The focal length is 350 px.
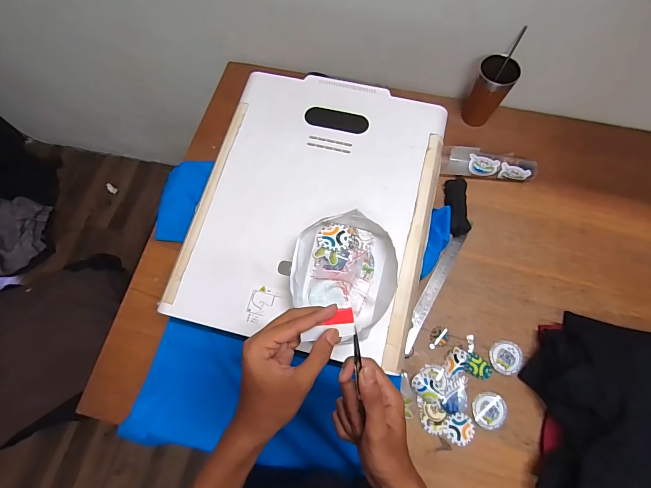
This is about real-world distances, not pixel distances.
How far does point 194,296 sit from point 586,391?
26.26 inches

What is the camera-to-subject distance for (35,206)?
1707mm

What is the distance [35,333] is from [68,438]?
0.680 meters

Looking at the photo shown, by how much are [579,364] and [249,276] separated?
58.1cm

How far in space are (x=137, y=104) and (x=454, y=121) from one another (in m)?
1.553

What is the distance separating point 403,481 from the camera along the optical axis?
1.151ft

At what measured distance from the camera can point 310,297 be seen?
1.787 feet

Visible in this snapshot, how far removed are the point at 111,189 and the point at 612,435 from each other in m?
2.018

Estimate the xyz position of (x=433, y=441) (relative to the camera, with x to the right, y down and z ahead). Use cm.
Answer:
(19.8, 36.2, 63.9)

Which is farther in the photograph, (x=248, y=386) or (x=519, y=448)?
(x=519, y=448)

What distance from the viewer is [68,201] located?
1.707 meters

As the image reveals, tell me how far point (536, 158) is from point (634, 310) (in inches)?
14.99

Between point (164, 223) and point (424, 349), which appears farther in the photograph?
point (164, 223)

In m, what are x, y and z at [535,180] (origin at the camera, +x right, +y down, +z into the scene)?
(0.487, -0.146, 0.807)

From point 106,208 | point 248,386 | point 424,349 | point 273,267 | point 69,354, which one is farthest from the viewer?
point 106,208

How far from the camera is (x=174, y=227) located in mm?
785

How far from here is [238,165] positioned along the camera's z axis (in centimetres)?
63.8

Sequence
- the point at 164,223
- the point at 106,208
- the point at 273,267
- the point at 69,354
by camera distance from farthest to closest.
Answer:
the point at 106,208 > the point at 69,354 > the point at 164,223 > the point at 273,267

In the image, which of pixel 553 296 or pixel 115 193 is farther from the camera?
pixel 115 193

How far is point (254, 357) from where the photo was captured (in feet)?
1.117

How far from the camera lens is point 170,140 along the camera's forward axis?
72.10 inches

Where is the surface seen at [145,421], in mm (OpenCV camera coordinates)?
(-333, 328, 643)

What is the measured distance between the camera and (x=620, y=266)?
0.739 m
